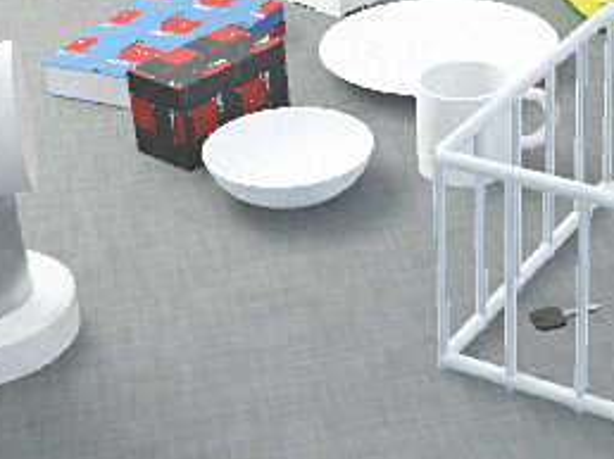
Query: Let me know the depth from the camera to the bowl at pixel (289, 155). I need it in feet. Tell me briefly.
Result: I'd estimate 3.9 ft.
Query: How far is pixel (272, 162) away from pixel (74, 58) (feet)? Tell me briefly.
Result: Approximately 0.8 ft.
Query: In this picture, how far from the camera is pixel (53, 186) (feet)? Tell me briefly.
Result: That's 3.9 ft.
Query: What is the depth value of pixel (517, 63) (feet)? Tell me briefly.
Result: I'd say 4.3 ft.
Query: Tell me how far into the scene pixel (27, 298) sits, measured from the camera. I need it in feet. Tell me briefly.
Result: Depth: 3.2 ft.
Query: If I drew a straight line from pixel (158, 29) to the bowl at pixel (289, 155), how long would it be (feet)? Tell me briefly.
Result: ~0.8 ft
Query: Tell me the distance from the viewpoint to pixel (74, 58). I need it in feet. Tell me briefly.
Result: 4.4 ft or so.
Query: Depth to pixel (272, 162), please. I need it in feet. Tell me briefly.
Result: About 3.9 ft from the camera.
